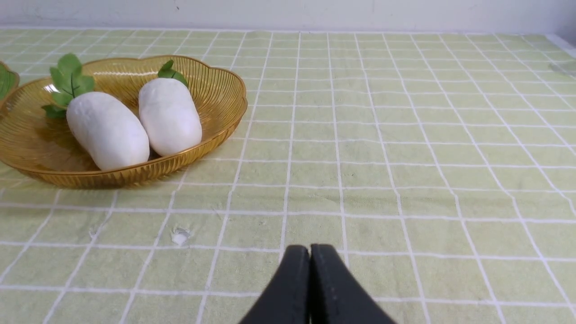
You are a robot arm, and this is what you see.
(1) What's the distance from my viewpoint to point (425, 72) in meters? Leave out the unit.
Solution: 0.605
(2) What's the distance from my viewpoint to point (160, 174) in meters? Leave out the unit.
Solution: 0.369
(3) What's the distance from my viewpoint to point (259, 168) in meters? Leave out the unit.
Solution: 0.403
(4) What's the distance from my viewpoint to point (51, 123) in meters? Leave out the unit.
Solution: 0.447
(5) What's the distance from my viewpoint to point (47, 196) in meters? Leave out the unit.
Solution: 0.363
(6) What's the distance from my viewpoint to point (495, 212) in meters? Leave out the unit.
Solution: 0.354
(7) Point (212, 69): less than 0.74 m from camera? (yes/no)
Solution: Yes.
